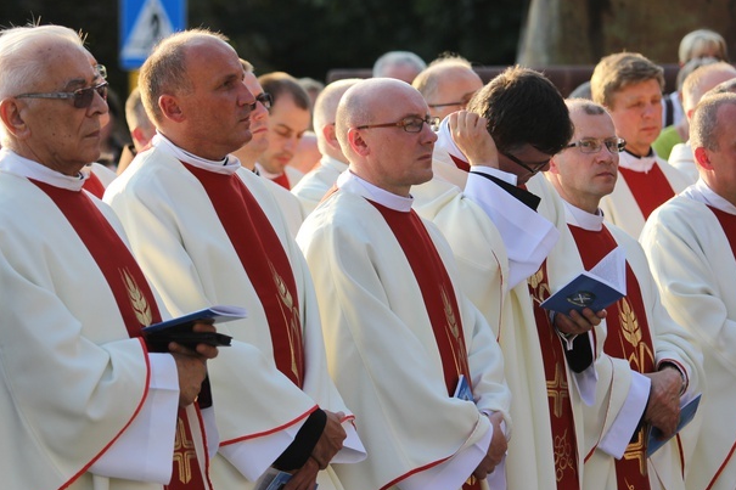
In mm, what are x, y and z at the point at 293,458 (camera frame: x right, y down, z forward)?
(-233, 671, 9895)

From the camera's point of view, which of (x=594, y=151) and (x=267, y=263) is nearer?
(x=267, y=263)

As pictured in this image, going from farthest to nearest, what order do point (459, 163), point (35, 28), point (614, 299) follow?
point (459, 163)
point (614, 299)
point (35, 28)

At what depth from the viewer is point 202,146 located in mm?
10389

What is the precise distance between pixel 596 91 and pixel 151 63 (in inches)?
236

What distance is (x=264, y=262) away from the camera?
33.9 ft

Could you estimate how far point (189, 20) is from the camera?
167 ft

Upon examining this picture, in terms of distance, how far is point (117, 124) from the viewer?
2242 cm

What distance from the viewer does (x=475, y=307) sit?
11790 millimetres

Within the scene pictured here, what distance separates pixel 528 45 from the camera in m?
26.7

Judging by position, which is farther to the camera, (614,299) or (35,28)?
(614,299)

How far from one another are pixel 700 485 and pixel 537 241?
2217 millimetres

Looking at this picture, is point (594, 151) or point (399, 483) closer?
point (399, 483)

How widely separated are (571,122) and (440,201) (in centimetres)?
78

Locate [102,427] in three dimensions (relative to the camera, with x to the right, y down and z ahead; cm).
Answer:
(-73, 50, 873)

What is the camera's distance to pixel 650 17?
2546cm

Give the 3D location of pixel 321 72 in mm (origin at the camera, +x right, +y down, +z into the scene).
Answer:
(-802, -2998, 54764)

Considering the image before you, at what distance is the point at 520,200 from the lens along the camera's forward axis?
11788mm

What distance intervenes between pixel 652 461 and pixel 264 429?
3517mm

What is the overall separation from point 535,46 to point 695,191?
40.6 feet

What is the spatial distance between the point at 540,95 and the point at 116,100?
28.0ft

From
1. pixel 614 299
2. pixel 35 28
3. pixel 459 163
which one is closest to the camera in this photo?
pixel 35 28

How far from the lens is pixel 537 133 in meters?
11.8
